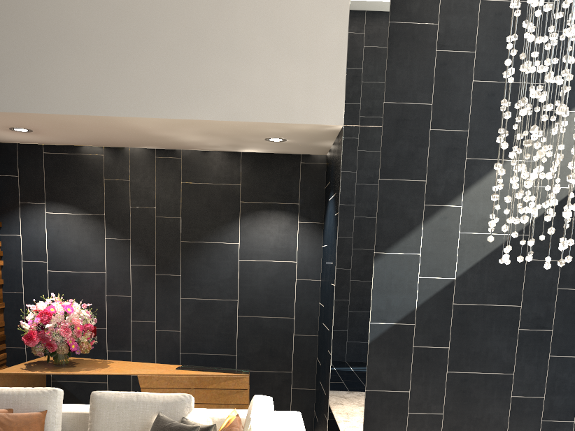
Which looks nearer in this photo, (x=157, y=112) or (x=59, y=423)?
(x=59, y=423)

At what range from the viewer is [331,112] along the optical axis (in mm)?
4936

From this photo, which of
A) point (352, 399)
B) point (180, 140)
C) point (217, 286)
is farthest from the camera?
point (217, 286)

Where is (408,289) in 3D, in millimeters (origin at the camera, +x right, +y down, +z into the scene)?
(971, 581, 4858)

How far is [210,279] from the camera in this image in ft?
20.0

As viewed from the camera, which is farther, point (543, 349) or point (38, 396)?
point (543, 349)

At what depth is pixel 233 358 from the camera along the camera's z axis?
19.8 ft

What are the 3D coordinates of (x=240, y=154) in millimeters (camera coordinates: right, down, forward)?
(-453, -571, 6195)

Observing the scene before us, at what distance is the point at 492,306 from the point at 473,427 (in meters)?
1.01

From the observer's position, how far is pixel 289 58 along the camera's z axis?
496 cm

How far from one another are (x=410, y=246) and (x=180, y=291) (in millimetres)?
2432

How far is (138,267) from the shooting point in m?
6.08

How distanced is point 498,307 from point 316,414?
2.06 metres

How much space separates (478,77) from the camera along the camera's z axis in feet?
16.4

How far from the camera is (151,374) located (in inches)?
203

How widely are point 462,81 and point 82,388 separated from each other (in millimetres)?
4484

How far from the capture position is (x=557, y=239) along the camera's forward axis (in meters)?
4.92

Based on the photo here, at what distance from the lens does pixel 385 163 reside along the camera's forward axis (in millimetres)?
4924

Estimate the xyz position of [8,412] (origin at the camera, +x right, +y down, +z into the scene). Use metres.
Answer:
(-1.83, 1.26, 3.74)

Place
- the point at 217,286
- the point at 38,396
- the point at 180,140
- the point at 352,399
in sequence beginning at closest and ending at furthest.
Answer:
the point at 38,396 → the point at 352,399 → the point at 180,140 → the point at 217,286

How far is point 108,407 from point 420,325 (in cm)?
252

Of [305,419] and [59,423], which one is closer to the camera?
[59,423]

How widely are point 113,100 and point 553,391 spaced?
418 cm
